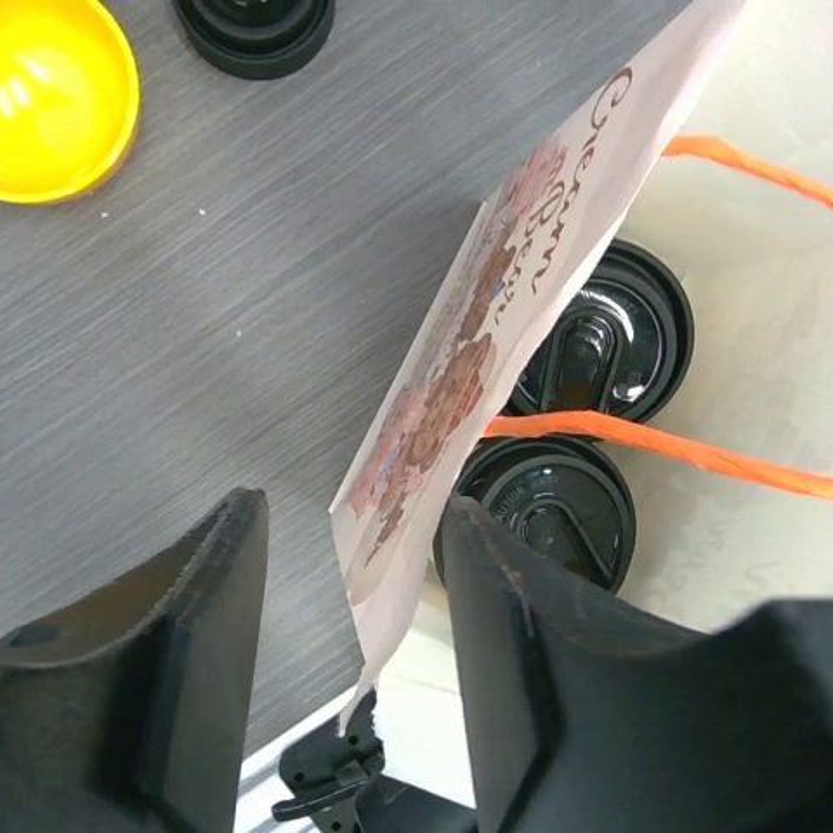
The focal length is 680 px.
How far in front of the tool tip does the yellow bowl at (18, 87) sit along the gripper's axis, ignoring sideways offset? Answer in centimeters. about 28.5 cm
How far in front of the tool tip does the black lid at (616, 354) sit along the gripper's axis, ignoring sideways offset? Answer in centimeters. about 11.1 cm
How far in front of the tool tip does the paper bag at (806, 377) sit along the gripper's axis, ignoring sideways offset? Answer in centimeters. about 8.7 cm
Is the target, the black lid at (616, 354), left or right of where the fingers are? right
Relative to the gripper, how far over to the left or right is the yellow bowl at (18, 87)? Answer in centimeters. 18.1 cm left
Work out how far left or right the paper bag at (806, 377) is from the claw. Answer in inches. 6.4 in right
